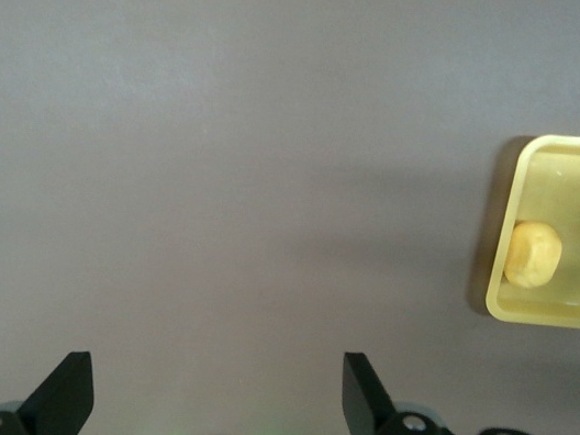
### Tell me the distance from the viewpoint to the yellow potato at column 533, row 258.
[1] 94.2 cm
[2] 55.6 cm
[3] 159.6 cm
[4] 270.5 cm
2

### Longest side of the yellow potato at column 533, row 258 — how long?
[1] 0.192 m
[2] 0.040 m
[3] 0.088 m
3

